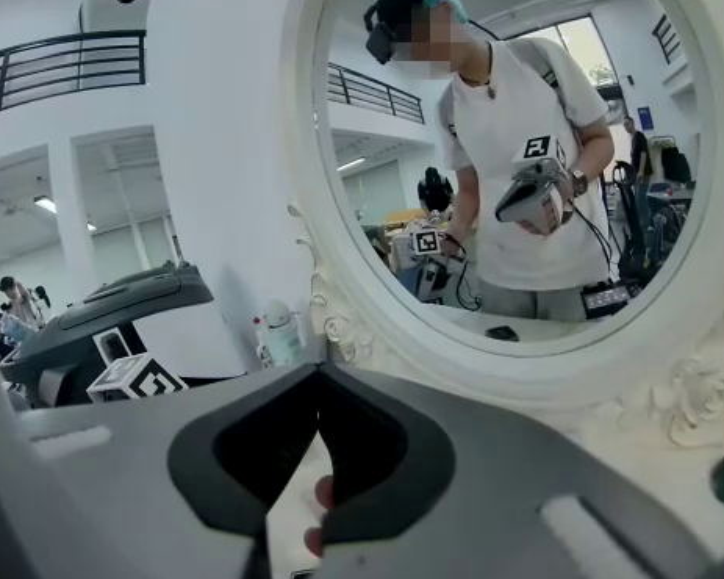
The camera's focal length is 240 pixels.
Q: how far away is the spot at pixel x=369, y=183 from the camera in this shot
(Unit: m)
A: 4.328
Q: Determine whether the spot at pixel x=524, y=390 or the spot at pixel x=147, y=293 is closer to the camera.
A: spot at pixel x=524, y=390
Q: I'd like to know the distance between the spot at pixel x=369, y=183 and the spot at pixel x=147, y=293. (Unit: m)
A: 4.418
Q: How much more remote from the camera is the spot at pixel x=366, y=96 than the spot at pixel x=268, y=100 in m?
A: 2.980
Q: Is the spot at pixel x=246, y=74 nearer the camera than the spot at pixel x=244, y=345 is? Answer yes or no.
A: Yes
